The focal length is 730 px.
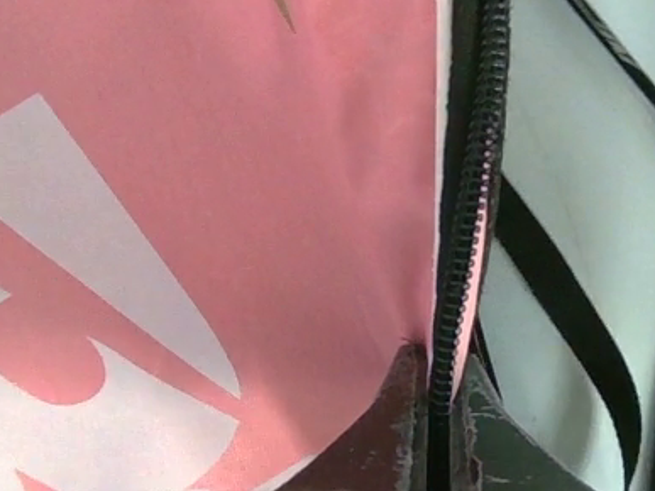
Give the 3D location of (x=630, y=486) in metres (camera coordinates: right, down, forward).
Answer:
(0.137, 0.110, 0.308)

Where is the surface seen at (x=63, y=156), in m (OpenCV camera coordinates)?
(-0.076, -0.026, 0.231)

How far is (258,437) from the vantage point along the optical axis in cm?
24.9

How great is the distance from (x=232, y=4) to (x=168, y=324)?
10.2 centimetres

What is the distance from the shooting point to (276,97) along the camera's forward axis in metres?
0.240

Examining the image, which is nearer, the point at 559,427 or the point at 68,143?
the point at 68,143

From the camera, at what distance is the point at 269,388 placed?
0.250 metres

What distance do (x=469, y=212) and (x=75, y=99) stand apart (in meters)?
0.158

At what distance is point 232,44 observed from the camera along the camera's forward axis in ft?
0.786

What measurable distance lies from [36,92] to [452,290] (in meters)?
0.163

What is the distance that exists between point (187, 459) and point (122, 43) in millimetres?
131

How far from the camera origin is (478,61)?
0.365 feet

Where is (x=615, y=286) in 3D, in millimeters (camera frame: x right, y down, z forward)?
(130, 19, 312)

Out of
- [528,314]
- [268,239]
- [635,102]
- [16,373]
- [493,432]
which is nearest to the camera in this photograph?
[493,432]

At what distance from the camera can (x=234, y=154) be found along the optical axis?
0.243 meters

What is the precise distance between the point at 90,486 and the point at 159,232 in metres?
0.079

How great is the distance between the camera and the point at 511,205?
28.2cm

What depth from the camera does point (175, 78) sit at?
0.239m

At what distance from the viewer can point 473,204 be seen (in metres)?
0.110

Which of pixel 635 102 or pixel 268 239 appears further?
pixel 635 102

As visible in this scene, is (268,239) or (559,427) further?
(559,427)

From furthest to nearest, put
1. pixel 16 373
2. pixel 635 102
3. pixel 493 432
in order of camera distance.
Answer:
pixel 635 102 → pixel 16 373 → pixel 493 432

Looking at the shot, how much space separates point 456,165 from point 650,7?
0.906 ft
